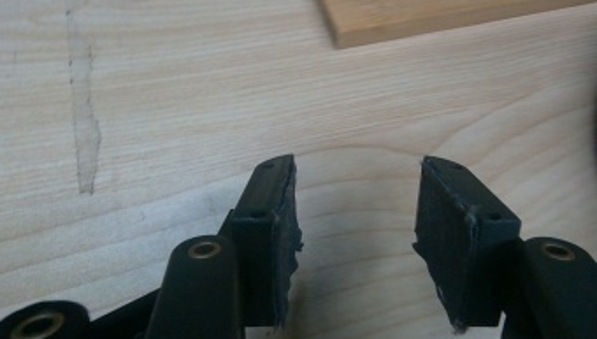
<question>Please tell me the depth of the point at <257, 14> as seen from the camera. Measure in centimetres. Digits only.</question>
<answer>17.7</answer>
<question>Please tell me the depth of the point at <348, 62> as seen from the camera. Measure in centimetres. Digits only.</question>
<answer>16.4</answer>
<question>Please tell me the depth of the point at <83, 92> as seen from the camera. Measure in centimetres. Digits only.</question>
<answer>15.5</answer>
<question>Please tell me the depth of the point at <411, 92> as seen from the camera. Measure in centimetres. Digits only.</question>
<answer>15.6</answer>
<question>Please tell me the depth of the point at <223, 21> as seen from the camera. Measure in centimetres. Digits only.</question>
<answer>17.4</answer>
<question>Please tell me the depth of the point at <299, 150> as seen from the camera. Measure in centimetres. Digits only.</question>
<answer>14.3</answer>
